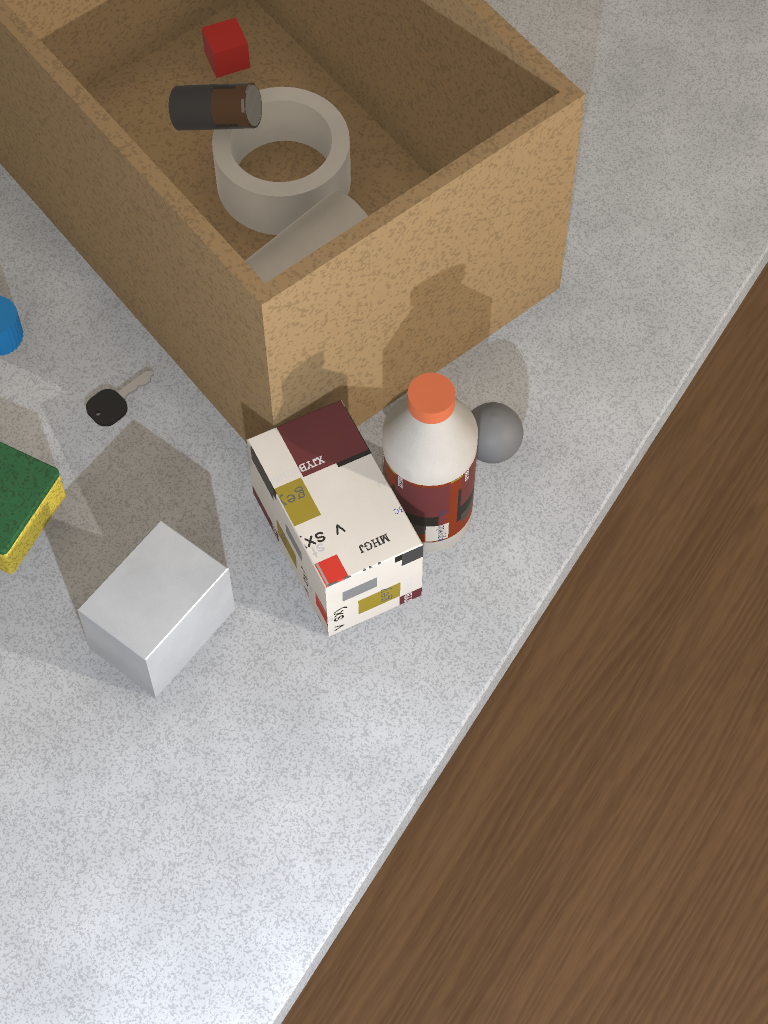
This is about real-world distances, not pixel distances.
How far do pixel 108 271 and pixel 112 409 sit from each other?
106mm

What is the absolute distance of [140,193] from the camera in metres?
1.296

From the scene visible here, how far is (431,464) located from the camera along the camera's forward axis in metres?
1.290

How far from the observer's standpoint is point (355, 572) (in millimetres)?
1300

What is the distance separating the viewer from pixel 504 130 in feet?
4.221

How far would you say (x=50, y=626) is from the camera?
1367 mm

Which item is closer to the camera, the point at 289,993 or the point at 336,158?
the point at 289,993

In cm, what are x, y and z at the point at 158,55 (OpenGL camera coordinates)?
(-17.8, 36.0, -159.5)

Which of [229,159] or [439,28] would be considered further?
[229,159]

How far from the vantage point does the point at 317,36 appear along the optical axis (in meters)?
1.562

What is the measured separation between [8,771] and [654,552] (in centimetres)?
95.4

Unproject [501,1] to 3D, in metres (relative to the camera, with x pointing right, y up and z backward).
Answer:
(0.094, 0.410, -1.624)

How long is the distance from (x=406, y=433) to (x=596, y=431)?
0.204 metres

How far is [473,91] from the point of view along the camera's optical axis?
4.594ft

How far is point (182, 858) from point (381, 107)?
599mm

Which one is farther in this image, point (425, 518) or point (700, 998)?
point (700, 998)

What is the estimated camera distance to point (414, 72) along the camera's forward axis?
4.786 ft
